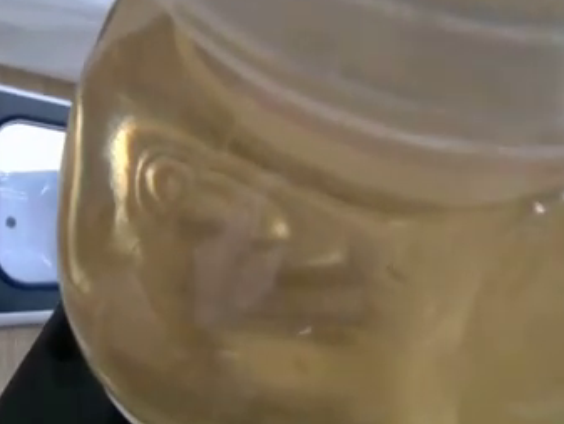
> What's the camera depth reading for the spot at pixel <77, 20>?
Roughly 9.5 inches
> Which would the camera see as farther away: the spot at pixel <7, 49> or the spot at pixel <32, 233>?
The spot at pixel <7, 49>
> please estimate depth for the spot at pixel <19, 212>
Roughly 8.1 inches
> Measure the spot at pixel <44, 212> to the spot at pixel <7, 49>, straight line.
Roughly 3.3 inches
